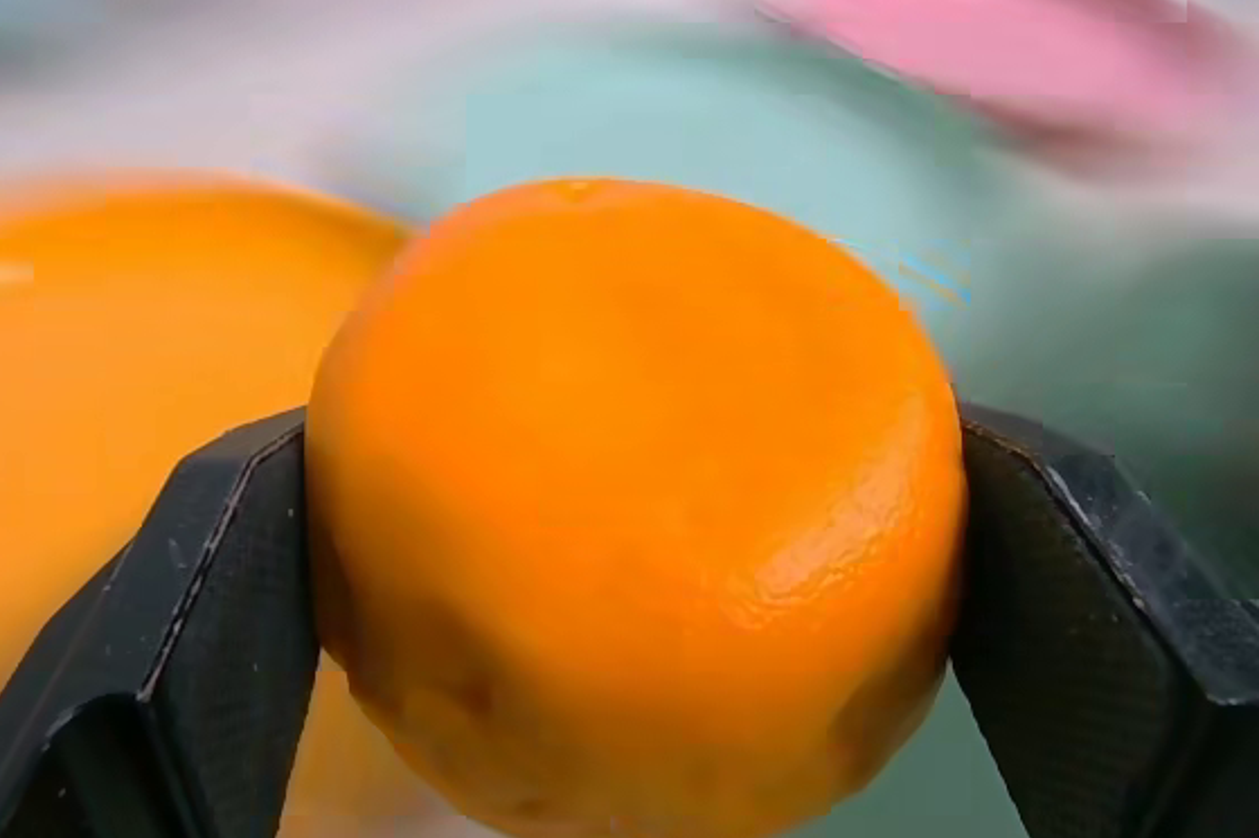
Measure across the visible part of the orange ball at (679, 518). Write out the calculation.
True size ≈ 5.8 cm
Endpoints: (309, 518), (960, 518)
Size in the image = 960 − 309 = 651 px
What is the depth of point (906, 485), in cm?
7.4
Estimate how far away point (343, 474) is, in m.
0.08
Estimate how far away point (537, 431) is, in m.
0.07
